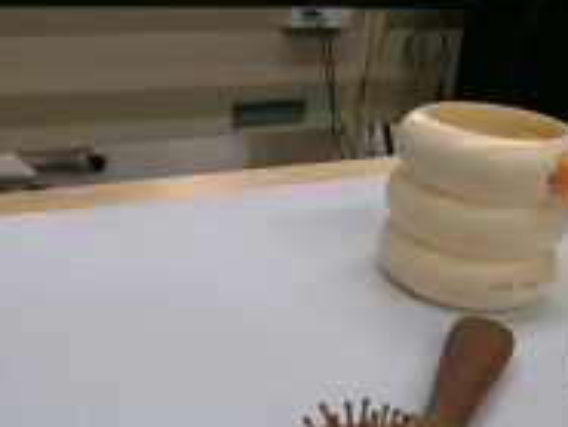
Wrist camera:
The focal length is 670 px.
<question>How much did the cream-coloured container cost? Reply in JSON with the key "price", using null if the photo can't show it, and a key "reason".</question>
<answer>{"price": null, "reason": "The photo does not show what the container cost."}</answer>
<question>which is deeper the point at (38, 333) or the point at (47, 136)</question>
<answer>The point at (47, 136)</answer>
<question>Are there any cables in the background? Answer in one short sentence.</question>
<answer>Yes, there are cables in the background.</answer>
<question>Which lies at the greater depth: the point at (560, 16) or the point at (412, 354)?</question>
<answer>The point at (560, 16)</answer>
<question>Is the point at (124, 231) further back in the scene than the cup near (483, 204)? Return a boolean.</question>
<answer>True</answer>
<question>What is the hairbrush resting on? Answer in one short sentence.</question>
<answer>The hairbrush is resting on the pale tabletop.</answer>
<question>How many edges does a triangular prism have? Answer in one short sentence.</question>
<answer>A triangular prism has nine edges.</answer>
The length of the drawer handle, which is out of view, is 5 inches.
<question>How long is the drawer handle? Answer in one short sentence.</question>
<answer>The drawer handle is 5 inches long.</answer>
